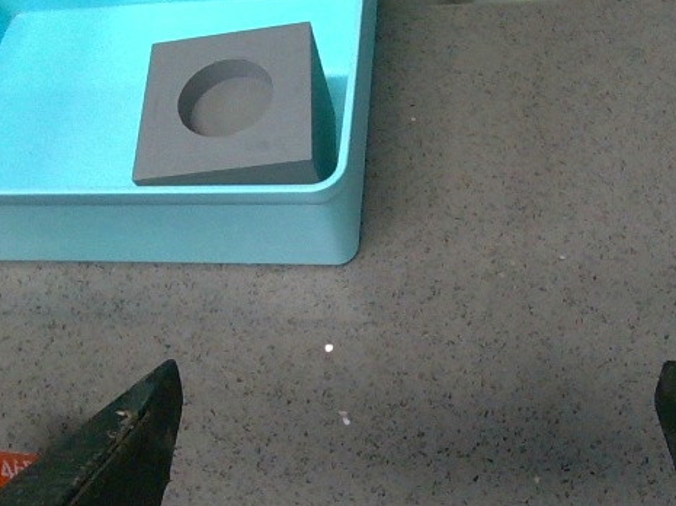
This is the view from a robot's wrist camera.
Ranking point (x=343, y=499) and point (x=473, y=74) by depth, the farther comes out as point (x=473, y=74).
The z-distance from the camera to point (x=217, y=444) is 30.4cm.
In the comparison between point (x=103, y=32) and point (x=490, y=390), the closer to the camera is point (x=490, y=390).
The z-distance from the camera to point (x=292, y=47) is 30.4cm.
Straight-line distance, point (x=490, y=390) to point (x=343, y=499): 9.1cm.
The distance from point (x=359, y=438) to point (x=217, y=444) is 7.5cm.
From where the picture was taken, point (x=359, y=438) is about 29.3cm away.
